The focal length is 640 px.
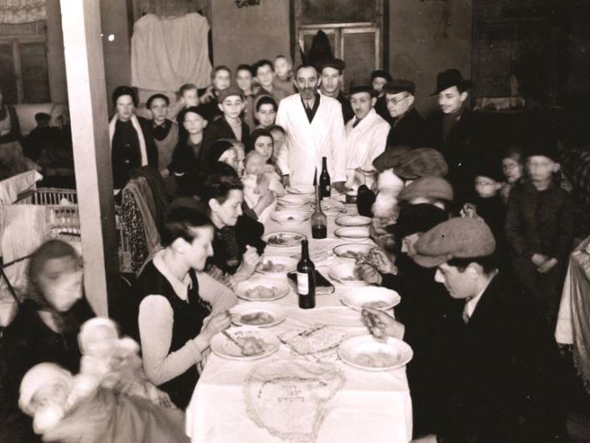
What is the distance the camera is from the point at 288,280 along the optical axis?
10.8 feet

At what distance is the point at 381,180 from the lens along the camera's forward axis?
399cm

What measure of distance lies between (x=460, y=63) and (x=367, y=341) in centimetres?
784

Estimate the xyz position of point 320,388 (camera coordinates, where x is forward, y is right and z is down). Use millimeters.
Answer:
(2235, 91, 586)

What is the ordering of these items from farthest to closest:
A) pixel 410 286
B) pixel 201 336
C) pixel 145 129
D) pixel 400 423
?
1. pixel 145 129
2. pixel 410 286
3. pixel 201 336
4. pixel 400 423

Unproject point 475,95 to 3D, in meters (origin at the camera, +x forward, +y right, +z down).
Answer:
(9.61, 2.74, -1.91)

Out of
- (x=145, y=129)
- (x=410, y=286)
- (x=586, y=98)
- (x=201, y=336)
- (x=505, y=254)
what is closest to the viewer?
(x=201, y=336)

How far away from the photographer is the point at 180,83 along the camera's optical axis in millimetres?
10124

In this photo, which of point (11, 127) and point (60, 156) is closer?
point (60, 156)

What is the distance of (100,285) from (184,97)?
12.2 feet

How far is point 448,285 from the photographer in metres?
2.44

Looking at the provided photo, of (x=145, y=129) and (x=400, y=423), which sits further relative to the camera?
(x=145, y=129)

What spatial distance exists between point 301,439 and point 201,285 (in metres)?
1.15

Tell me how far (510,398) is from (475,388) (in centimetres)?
18

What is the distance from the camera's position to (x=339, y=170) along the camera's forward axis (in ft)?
21.3

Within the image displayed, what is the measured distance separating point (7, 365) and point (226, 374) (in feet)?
2.68

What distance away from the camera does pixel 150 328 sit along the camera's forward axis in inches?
99.8

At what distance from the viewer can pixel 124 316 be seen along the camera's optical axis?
291 cm

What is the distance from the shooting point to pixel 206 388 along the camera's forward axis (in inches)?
88.8

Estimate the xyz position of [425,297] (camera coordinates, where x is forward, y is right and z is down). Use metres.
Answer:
(3.28, 0.67, 0.39)

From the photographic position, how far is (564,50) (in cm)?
936

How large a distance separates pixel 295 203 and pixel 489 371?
9.84 ft

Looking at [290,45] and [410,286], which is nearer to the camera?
[410,286]
